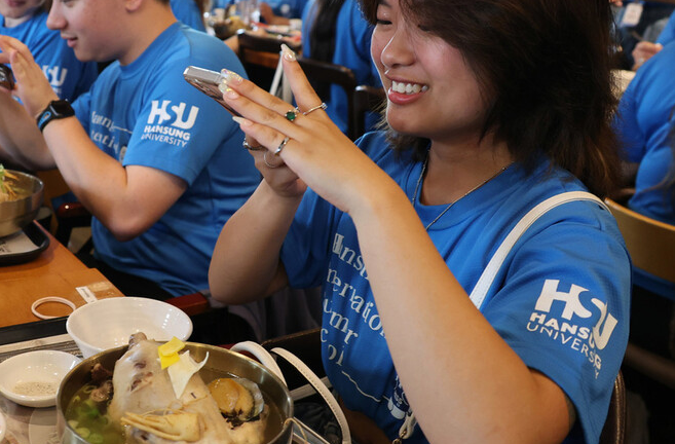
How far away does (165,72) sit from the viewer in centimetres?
181

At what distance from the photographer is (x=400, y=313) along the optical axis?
0.86m

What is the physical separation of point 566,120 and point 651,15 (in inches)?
201

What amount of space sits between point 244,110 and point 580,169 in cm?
54

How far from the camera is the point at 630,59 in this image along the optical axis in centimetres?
565

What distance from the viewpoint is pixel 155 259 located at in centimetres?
186

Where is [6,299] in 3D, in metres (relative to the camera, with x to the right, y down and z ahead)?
(-0.60, 0.14, 1.28)

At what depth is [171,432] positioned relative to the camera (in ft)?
2.52

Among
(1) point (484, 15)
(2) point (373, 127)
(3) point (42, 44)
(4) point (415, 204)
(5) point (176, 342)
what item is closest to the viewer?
(5) point (176, 342)

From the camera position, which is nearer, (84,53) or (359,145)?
(359,145)

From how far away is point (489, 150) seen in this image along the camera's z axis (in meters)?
1.19

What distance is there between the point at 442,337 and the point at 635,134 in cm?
195

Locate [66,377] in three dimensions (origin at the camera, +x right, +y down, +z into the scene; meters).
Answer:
(-0.32, 0.18, 0.85)

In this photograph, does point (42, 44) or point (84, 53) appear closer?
point (84, 53)

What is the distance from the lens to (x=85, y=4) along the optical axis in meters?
1.80

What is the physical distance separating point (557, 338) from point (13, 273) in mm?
1021

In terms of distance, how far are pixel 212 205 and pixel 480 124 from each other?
91cm

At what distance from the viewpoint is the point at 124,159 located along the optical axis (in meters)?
1.75

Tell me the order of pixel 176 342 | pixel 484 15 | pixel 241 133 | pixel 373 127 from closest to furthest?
pixel 176 342
pixel 484 15
pixel 373 127
pixel 241 133

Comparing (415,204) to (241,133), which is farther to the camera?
(241,133)

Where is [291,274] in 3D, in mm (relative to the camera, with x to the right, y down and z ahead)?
(-91, 103, 1421)

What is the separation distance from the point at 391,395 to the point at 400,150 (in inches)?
17.2

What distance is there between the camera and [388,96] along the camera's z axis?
1.11 metres
